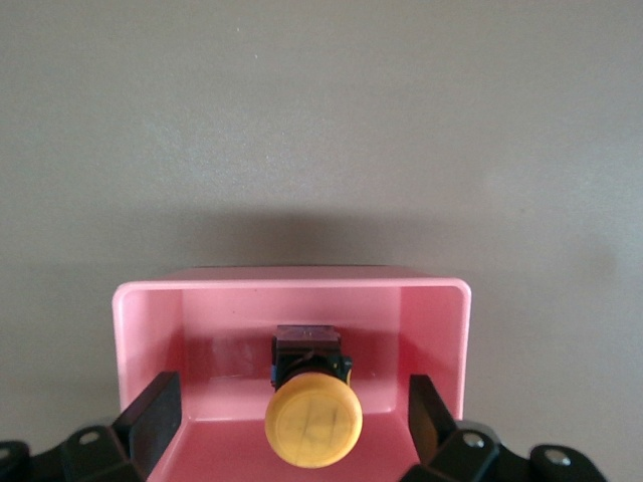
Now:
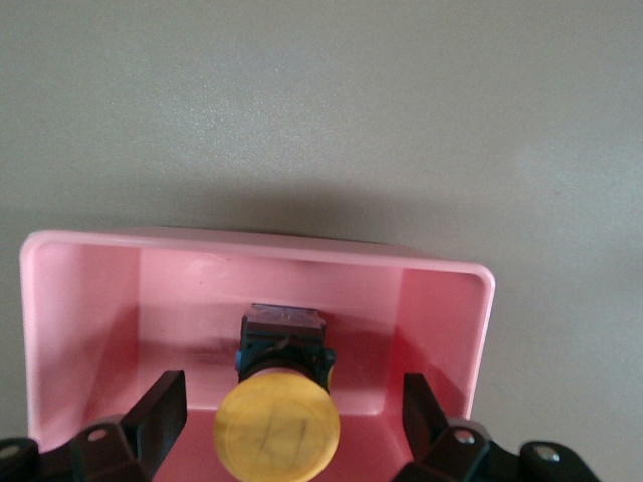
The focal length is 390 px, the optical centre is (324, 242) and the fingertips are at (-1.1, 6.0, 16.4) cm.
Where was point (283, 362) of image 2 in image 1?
[312, 368]
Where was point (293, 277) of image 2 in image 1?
[309, 301]
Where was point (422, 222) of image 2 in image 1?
[412, 241]
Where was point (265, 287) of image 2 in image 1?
[287, 311]
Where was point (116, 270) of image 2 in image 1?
[170, 307]
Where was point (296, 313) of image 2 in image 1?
[316, 330]
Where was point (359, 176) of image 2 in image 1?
[355, 203]
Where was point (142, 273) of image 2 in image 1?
[187, 307]
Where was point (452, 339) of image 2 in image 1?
[444, 341]
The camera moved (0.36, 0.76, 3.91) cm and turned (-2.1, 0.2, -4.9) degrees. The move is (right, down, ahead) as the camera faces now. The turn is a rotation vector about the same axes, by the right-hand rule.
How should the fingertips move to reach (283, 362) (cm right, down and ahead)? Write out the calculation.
In image 1: (312, 368)
Lens distortion: small
Corrected for the turn = (312, 368) rotated by (2.1, -0.2, 4.9) degrees = (301, 351)
Parallax in x = 301 - 283 = 18 px
Pixels from centre = 301 - 324 = -23 px
Depth = (focal length · move right - pixels from centre · move ahead) / parallax = (390 · 0.36 - (-23) · 3.91) / 18 = (140.4 - (-89.93)) / 18 = 230.33 / 18 = 12.8 cm
Right of the camera = (x - centre x) · depth / focal length = (283 - 324) · 12.8 / 390 = -1.3 cm
Down from the camera = (y - centre y) · depth / focal length = (362 - 242) · 12.8 / 390 = 3.9 cm
From the fingertips = (right, down, depth) - fingertips = (-1.3, 3.9, 12.8) - (-1.1, 6.0, 16.4) = (-0.2, -2.1, -3.6) cm
Between the fingers? no
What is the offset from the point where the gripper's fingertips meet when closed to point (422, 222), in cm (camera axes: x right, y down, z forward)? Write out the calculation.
In image 1: (412, 241)
Lens distortion: small, but the point shifts too little to triangulate reliably
Estimated depth ≈ 19.4 cm
Right of the camera = (x - centre x) · depth / focal length = (422 - 324) · 19.4 / 390 = 4.9 cm
Down from the camera = (y - centre y) · depth / focal length = (222 - 242) · 19.4 / 390 = -1.0 cm
From the fingertips = (right, down, depth) - fingertips = (4.9, -1.0, 19.4) - (-1.1, 6.0, 16.4) = (6.0, -7.0, 3.0) cm
Between the fingers? no
